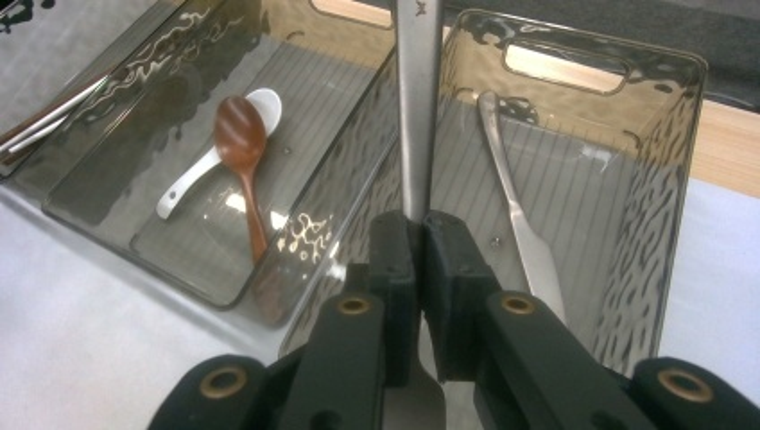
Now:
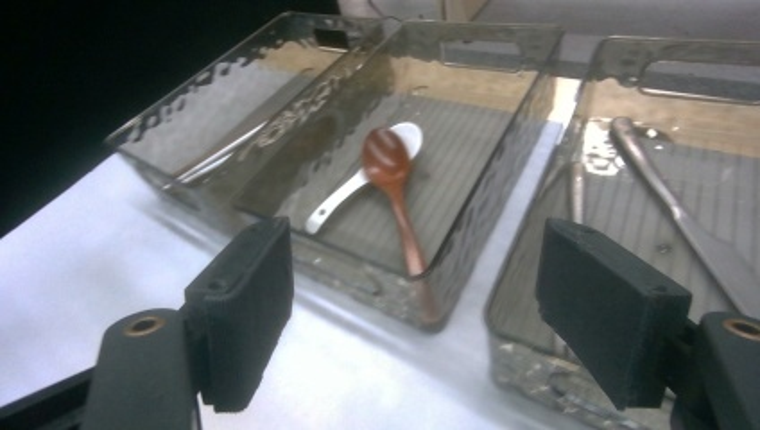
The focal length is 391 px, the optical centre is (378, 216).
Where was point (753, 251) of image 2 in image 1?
[568, 247]
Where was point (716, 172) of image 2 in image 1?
[560, 160]
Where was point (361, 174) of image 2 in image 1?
[213, 152]
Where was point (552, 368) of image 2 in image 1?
hidden
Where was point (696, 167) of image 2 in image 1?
[545, 153]
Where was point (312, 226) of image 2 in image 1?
[163, 211]
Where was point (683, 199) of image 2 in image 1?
[524, 191]
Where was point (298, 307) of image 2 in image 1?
[148, 299]
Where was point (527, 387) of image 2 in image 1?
hidden
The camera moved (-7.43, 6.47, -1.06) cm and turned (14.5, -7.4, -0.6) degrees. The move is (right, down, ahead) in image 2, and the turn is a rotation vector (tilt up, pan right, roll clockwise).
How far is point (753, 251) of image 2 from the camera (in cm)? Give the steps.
Same point in image 1: (568, 247)
Lens distortion: small
Corrected for the turn = (568, 247) rotated by (-14.5, 7.4, 0.6) degrees = (648, 360)
Shift in y = 360 - 251 = 109 px
Pixels from centre = 360 - 216 = 144 px
Depth = (focal length × move down - pixels from centre × move ahead) / shift = (391 × 6.47 - 144 × (-1.06)) / 109 = (2529.77 - (-152.64)) / 109 = 2682.41 / 109 = 24.6 cm
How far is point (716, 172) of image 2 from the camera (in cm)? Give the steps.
Same point in image 1: (560, 160)
Lens distortion: small
Corrected for the turn = (560, 160) rotated by (-14.5, 7.4, 0.6) degrees = (625, 262)
Shift in x = 625 - 716 = -91 px
Pixels from centre = 625 - 378 = 247 px
Depth = (focal length × move right - pixels from centre × move ahead) / shift = (391 × (-7.43) - 247 × (-1.06)) / (-91) = (-2905.13 - (-261.82)) / (-91) = -2643.31 / (-91) = 29.0 cm
